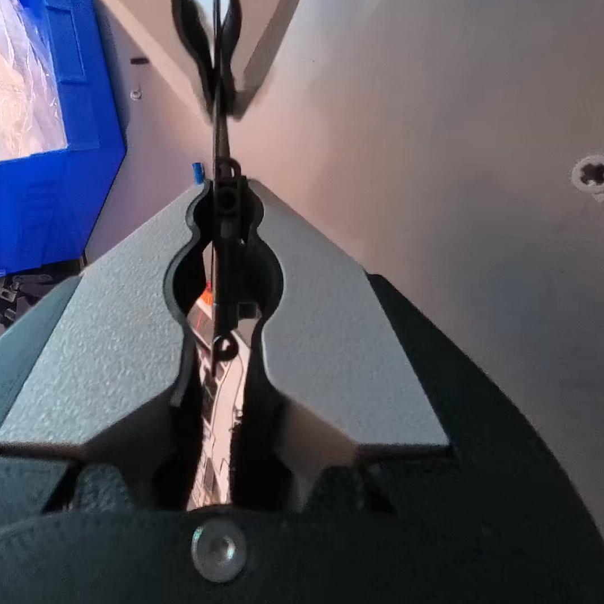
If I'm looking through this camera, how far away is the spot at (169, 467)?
254 mm
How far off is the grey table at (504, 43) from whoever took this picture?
114 mm
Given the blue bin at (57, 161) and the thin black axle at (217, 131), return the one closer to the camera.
the thin black axle
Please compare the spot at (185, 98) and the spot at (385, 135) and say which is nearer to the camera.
the spot at (185, 98)
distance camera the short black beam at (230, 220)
119 mm
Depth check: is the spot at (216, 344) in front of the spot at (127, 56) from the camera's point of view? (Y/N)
Y
